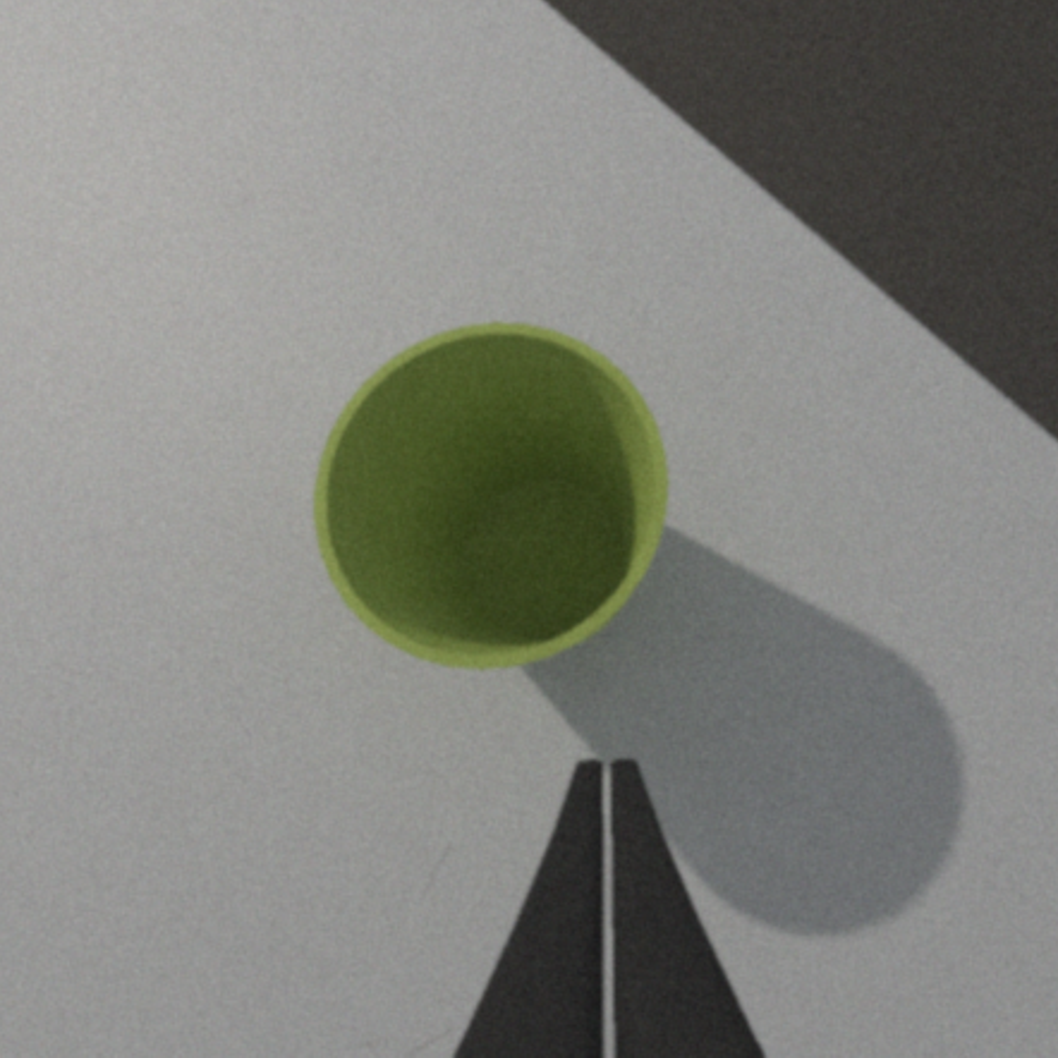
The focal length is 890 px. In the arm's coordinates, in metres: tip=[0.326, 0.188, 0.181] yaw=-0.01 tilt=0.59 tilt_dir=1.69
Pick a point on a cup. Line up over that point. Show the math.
Cup: pixel (491, 496)
Where the gripper would land: (650, 760)
Error right in the image ≈ -0.051 m
Error up in the image ≈ 0.085 m
Image right, in the arm's axes = (cos(yaw), sin(yaw)) = (cos(-0.01), sin(-0.01)) = (1.000, -0.010)
Image up, in the arm's axes = (-sin(yaw), cos(yaw)) = (0.010, 1.000)
Move = error right × image right + error up × image up = -0.051 × (1.000, -0.010) + 0.085 × (0.010, 1.000) = (-0.050, 0.086) m
Goal = tip + move = (0.326, 0.188) + (-0.050, 0.086) = (0.276, 0.274) m
Distance to move = √((-0.050)² + 0.086²) = 0.099 m
Already lined up (within 0.02 m)? 0.099 ≥ 0.02, so no
